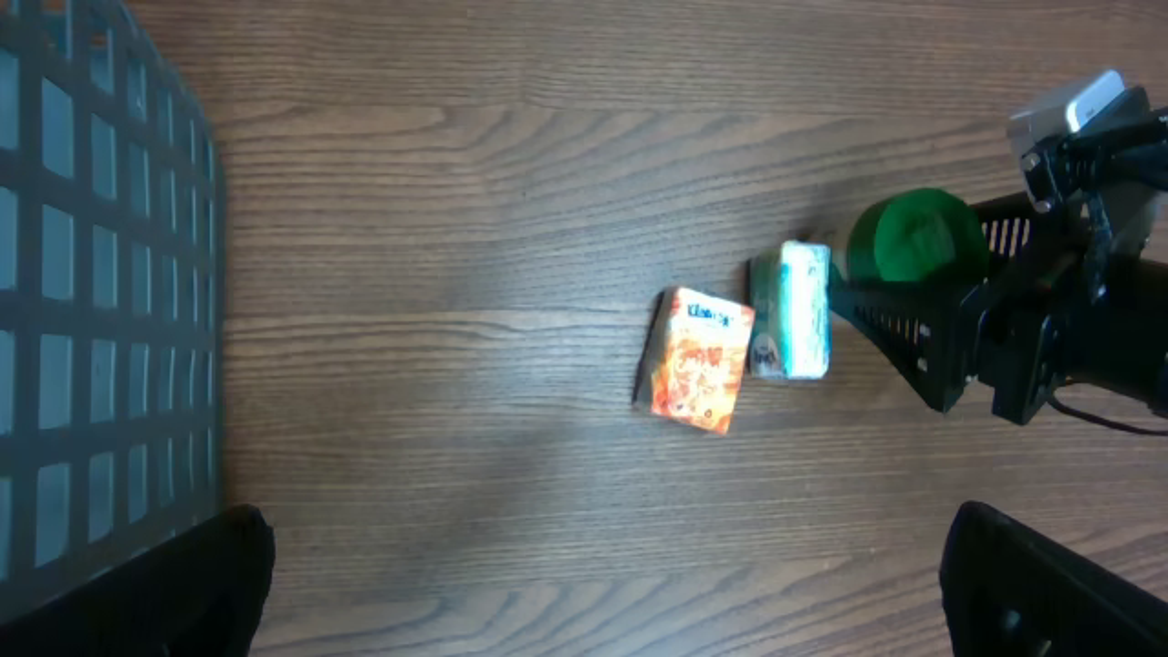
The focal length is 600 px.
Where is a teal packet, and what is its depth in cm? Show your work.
Pixel: (789, 271)
Edges: (789, 241), (789, 378)
Apparent size = 378 - 241 = 137 px
Physical size ≈ 7.5 cm
Distance = focal length * physical size / apparent size = 600 * 7.5 / 137 = 32.8 cm
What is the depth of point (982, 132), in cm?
40.5
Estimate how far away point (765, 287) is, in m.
0.340
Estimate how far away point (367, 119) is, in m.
0.345
